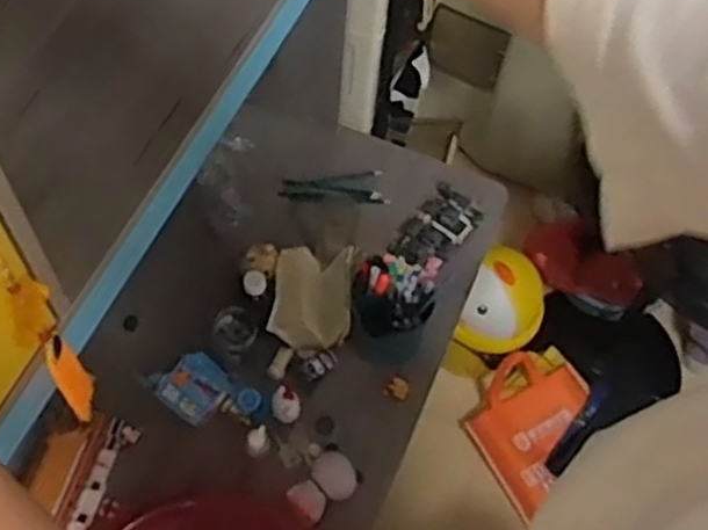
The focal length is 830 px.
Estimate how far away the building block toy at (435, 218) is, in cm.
134.8
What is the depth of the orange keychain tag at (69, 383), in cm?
73.2
